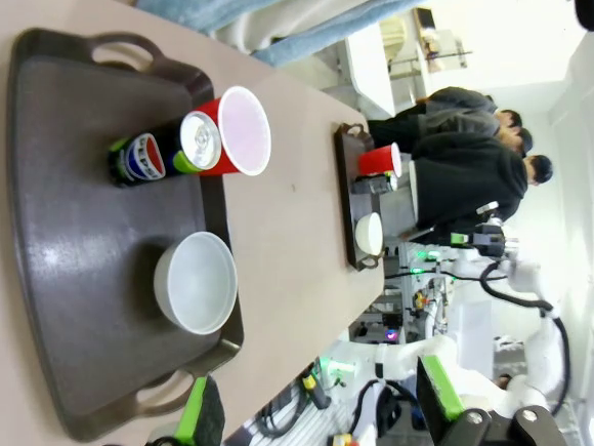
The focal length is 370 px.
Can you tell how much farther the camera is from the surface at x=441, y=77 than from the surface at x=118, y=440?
About 3689 mm further away.

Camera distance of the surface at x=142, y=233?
Roughly 408 mm.

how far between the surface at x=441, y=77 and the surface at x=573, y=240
Close to 2414 mm.

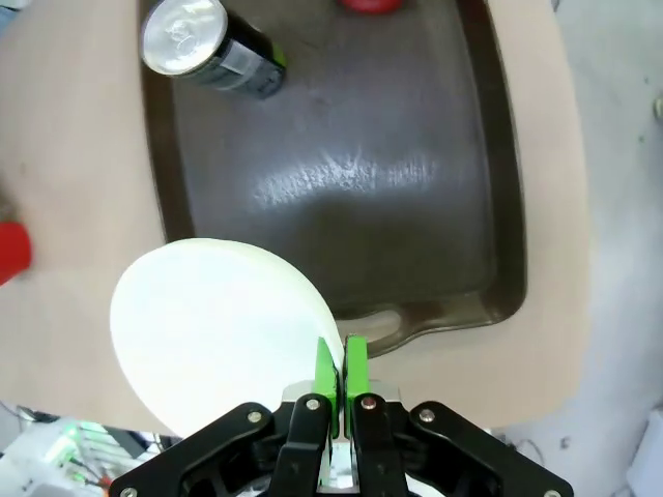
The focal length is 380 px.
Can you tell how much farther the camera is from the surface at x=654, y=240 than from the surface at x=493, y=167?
About 792 mm further away.

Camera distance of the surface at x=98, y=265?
Roughly 344 mm.

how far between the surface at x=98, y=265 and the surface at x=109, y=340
Close to 89 mm.

